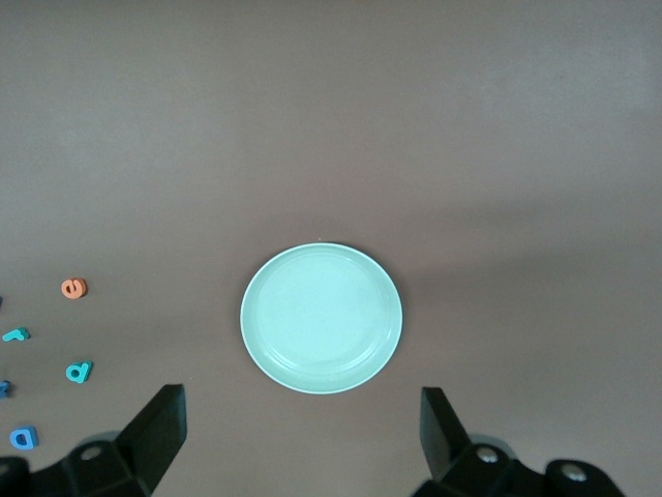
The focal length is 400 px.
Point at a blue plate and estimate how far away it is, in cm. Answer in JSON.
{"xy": [321, 305], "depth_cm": 50.9}
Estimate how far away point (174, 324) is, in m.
0.514
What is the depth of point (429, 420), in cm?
13.5
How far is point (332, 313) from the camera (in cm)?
51.1
